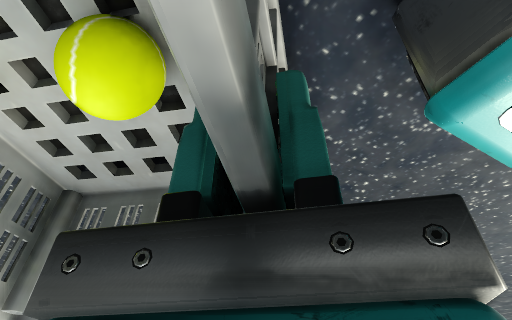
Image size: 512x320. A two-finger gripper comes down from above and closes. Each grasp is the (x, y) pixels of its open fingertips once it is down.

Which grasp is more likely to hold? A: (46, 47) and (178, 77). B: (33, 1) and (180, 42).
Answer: A

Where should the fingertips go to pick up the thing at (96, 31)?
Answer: [[49, 16], [166, 105]]

